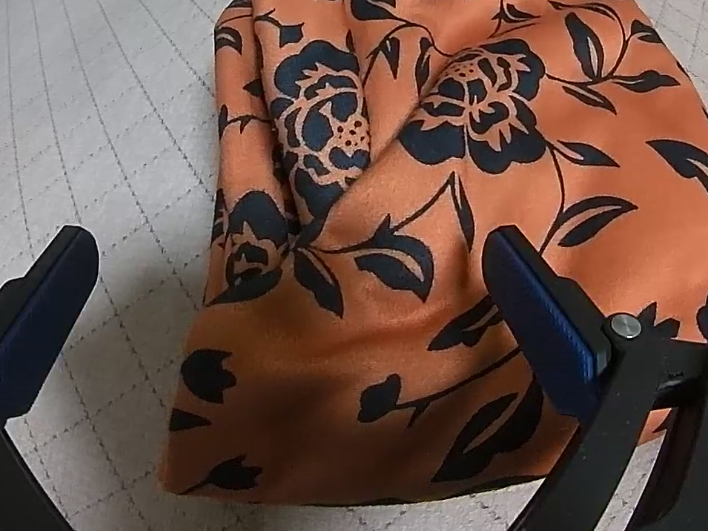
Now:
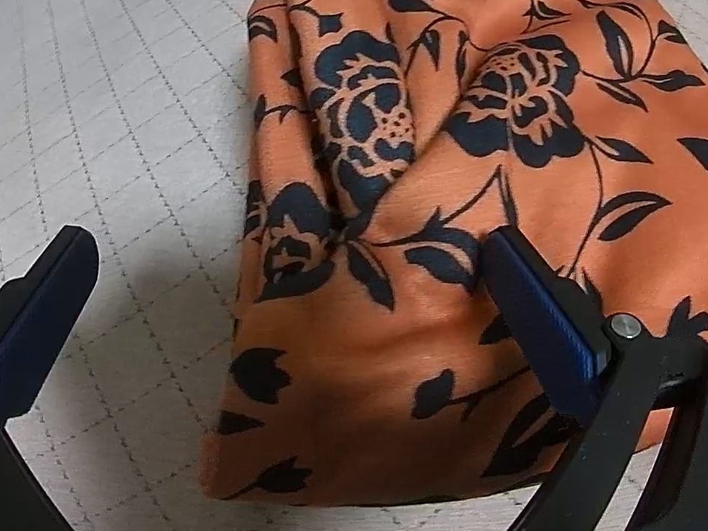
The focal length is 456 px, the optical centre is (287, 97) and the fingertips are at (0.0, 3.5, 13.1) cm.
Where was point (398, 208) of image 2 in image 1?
[349, 216]
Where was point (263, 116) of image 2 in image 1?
[225, 127]
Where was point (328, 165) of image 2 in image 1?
[286, 174]
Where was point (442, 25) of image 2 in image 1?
[402, 33]
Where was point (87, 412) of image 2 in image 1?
[67, 414]
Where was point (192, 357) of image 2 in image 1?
[165, 360]
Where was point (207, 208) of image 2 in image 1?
[181, 215]
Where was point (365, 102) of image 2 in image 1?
[321, 111]
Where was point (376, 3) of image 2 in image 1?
[339, 12]
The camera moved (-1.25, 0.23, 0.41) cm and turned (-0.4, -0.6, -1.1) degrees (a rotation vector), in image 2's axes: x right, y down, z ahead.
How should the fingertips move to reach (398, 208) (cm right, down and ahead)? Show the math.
Match in image 1: (349, 216)
Lens distortion: small
Corrected for the turn = (349, 216) rotated by (0.4, 0.6, 1.1) degrees = (351, 214)
Shift in x = 351 - 398 = -47 px
Pixels from centre = 351 - 287 = 64 px
Depth = (focal length × move right - pixels from centre × move ahead) / shift = (456 × (-1.25) - 64 × 0.41) / (-47) = (-570 - 26.24) / (-47) = -596.24 / (-47) = 12.7 cm
Right of the camera ≈ 3.2 cm
Down from the camera ≈ 3.2 cm
Offset = (right, down, depth) - fingertips = (3.2, 3.2, 12.7) - (0.0, 3.5, 13.1) = (3.2, -0.3, -0.4) cm
Between the fingers? maybe
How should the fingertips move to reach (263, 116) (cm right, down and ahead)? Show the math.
Match in image 1: (225, 127)
Lens distortion: small
Corrected for the turn = (225, 127) rotated by (0.4, 0.6, 1.1) degrees = (229, 123)
Shift in x = 229 - 263 = -34 px
Pixels from centre = 229 - 287 = -58 px
Depth = (focal length × move right - pixels from centre × move ahead) / shift = (456 × (-1.25) - (-58) × 0.41) / (-34) = (-570 - (-23.78)) / (-34) = -546.22 / (-34) = 16.1 cm
Right of the camera = (x - centre x) × depth / focal length = (263 - 287) × 16.1 / 456 = -0.8 cm
Down from the camera = (y - centre y) × depth / focal length = (116 - 97) × 16.1 / 456 = 0.7 cm
Offset = (right, down, depth) - fingertips = (-0.8, 0.7, 16.1) - (0.0, 3.5, 13.1) = (-0.8, -2.8, 3.0) cm
Between the fingers? no
